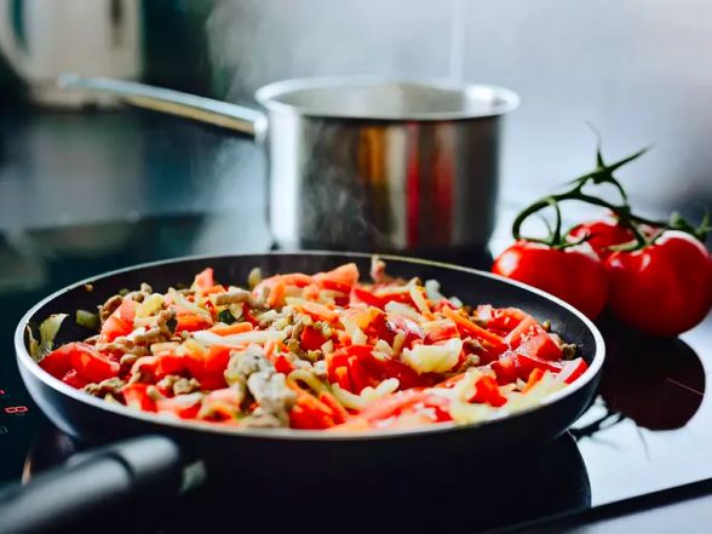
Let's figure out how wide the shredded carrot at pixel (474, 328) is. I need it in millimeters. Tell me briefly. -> Just about 5 mm.
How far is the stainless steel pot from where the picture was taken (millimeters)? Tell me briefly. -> The depth is 931 mm.
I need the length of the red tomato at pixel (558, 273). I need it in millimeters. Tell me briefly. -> Around 63 mm, longest side.
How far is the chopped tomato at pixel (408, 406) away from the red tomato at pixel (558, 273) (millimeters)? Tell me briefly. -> I'd say 241 mm.
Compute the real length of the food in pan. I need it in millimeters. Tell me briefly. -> Looks like 249 mm.
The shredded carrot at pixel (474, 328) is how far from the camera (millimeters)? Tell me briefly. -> That's 775 mm.
